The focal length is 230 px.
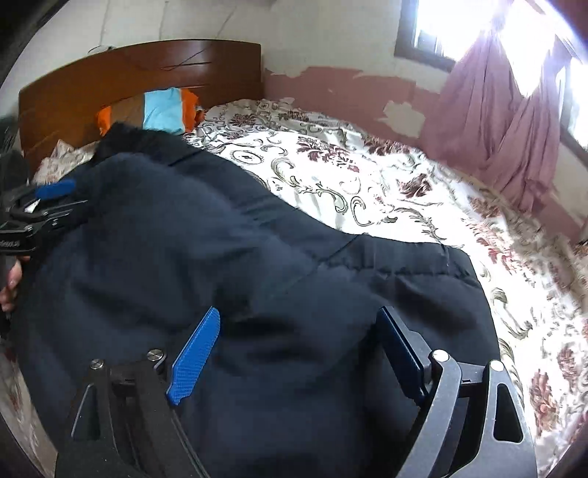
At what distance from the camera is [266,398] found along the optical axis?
9.7cm

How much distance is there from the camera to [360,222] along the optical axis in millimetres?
399

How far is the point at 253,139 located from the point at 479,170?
0.899 m

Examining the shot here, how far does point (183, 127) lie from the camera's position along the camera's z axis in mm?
821

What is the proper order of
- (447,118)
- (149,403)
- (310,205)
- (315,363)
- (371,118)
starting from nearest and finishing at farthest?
(149,403) → (315,363) → (310,205) → (447,118) → (371,118)

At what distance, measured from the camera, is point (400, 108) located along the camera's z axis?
0.803 meters

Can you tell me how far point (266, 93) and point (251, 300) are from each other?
1451mm

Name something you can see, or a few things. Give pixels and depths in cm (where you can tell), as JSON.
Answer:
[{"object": "coat", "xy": [221, 257]}, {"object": "floral bedspread", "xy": [368, 184], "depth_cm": 48.2}]

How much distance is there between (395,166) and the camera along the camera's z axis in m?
0.599

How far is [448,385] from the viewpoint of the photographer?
0.165ft

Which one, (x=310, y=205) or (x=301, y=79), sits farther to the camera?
(x=301, y=79)

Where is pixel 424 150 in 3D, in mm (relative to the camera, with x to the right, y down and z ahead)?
(572, -431, 819)

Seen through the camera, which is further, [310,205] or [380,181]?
[380,181]

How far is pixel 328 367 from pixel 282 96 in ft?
4.582

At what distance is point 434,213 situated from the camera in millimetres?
367

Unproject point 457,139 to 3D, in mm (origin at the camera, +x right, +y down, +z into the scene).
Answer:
(677, -449, 684)

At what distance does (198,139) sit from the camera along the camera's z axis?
2.387 ft

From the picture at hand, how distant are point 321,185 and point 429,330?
1.157 feet
